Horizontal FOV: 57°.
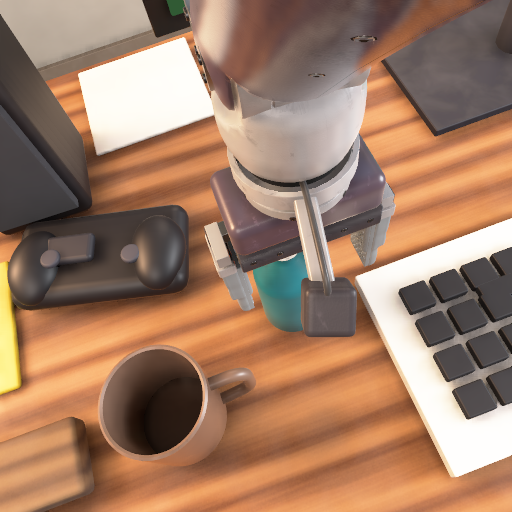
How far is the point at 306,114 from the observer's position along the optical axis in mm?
187

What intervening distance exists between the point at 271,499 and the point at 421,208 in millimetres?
341

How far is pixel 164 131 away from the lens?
63.5 centimetres

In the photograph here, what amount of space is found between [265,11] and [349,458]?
16.69 inches

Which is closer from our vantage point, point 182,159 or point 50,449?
point 50,449

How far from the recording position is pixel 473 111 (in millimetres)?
575

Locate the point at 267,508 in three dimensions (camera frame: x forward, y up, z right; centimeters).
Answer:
(41.9, -22.3, 1.0)

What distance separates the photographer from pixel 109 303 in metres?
0.532

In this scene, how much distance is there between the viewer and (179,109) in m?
0.648

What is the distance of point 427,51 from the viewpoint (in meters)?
0.630

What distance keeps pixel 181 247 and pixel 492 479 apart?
361 mm

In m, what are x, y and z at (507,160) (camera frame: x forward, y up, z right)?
(0.551, 0.111, 0.292)

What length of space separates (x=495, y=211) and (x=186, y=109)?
0.408m

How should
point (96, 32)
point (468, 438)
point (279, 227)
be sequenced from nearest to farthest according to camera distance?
point (279, 227) < point (468, 438) < point (96, 32)

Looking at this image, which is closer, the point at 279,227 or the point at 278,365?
the point at 279,227

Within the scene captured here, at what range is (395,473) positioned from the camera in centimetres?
41.9

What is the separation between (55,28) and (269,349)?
166.0 cm

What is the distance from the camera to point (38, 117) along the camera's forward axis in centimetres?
49.0

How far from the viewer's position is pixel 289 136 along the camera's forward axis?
0.194 m

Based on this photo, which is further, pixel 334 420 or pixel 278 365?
pixel 278 365

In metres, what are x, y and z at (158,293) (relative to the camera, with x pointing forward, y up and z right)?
(0.509, -0.040, -0.105)

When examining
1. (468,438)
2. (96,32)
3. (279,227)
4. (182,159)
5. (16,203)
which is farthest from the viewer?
(96,32)

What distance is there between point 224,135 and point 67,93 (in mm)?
581
